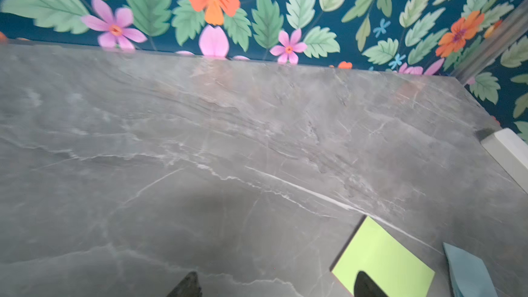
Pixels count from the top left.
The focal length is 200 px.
Question: What's the straight-line gap from fingertip to the green page located at 374,254? No need to be exact.
Answer: 15 centimetres

